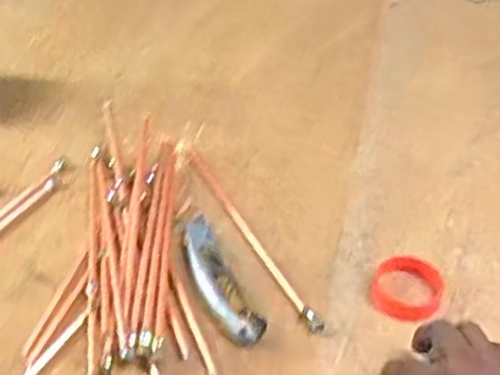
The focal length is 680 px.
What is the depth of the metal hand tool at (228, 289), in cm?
71.0
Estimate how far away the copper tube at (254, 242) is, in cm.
75.7
